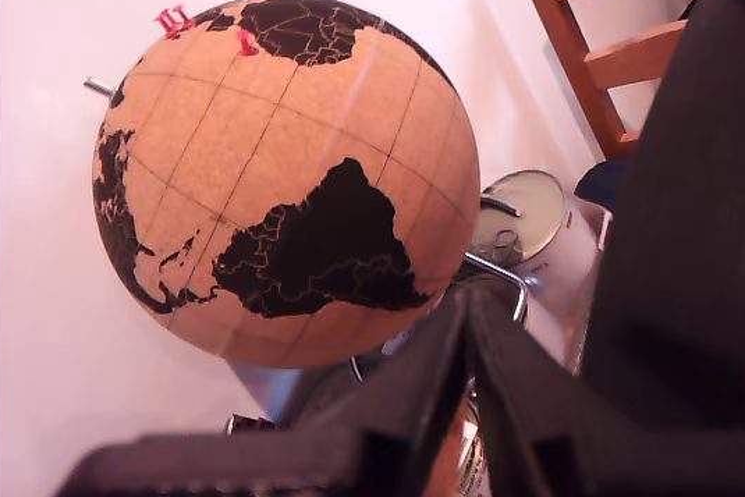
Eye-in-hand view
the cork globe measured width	0.22 meters
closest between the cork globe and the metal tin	the cork globe
